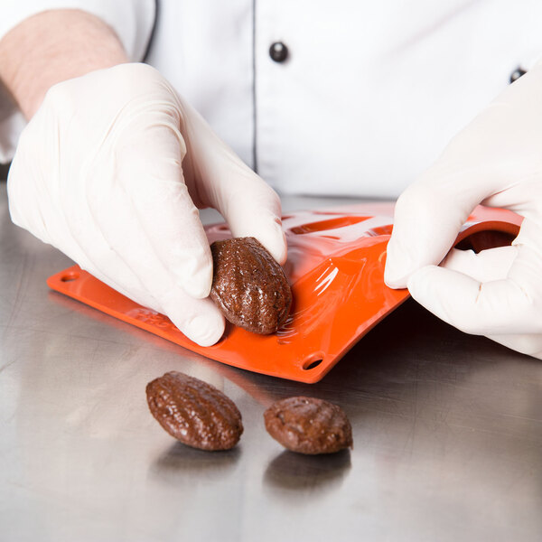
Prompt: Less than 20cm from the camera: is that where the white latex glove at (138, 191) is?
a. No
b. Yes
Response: a

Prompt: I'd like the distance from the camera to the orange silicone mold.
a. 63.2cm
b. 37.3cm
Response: b

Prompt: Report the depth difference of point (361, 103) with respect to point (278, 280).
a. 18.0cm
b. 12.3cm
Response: b

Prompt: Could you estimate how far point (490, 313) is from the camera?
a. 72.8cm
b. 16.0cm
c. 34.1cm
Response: c

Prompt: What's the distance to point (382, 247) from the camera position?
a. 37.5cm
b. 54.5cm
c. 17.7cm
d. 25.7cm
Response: a

